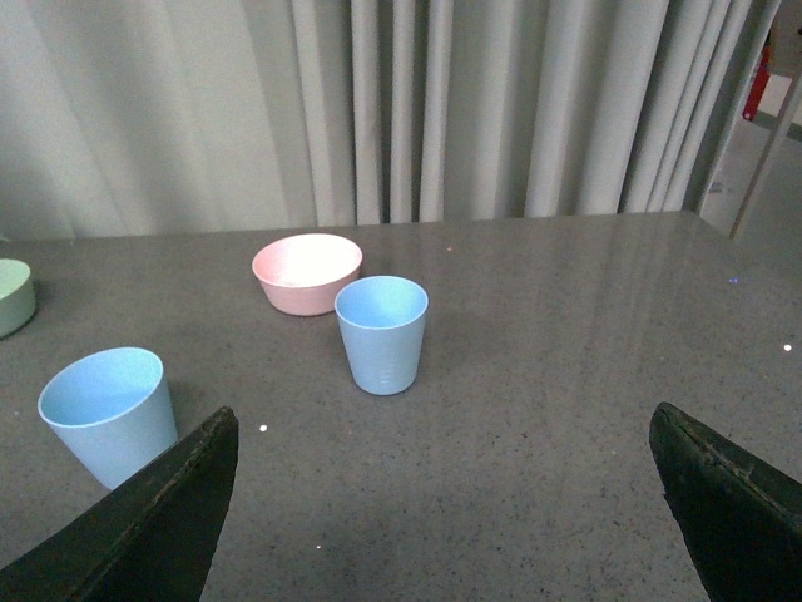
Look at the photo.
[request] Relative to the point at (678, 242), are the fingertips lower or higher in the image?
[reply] In the image, the fingertips appear lower than the point at (678, 242).
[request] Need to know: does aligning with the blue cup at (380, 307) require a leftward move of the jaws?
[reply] Yes.
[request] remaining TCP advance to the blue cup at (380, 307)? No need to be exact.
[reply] Around 31 centimeters forward.
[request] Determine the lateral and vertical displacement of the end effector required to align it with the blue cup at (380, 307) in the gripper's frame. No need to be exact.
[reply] It's 3 centimeters left and 16 centimeters down.
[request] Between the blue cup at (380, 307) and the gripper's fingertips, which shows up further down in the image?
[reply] The gripper's fingertips are further down in the image.
